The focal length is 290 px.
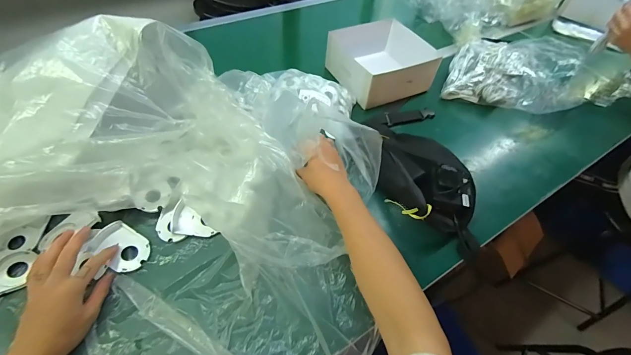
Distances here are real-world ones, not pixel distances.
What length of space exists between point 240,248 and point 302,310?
12.4 cm

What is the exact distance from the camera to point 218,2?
1.62m

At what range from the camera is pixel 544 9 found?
1.04 metres

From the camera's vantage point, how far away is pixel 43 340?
1.113 ft

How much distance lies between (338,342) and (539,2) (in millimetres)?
1255

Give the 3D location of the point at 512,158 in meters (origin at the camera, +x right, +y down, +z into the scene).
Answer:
(0.438, -0.041, 0.652)

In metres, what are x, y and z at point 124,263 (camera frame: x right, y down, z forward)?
(-0.288, 0.129, 0.442)

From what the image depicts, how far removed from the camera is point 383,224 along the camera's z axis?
53.7 centimetres

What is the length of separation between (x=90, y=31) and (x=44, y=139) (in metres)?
0.18

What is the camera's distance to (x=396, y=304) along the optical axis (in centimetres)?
33.8

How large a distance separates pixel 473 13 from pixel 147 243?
1.10 meters

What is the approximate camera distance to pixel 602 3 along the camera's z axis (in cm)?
101.5

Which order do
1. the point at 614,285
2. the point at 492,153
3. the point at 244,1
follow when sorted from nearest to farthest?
the point at 492,153 → the point at 614,285 → the point at 244,1

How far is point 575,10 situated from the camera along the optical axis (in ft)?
3.54

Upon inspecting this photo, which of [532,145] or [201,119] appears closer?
[201,119]

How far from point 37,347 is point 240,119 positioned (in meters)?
0.38

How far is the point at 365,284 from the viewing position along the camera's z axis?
0.38 metres

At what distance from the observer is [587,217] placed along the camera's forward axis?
4.197 feet

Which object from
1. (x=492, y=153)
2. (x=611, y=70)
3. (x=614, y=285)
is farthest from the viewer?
(x=614, y=285)

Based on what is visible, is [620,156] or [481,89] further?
[620,156]

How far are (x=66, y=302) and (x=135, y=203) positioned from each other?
0.16m

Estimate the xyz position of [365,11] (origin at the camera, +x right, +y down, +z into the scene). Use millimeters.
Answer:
(191, -637, 1125)

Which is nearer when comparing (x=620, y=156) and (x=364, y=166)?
(x=364, y=166)
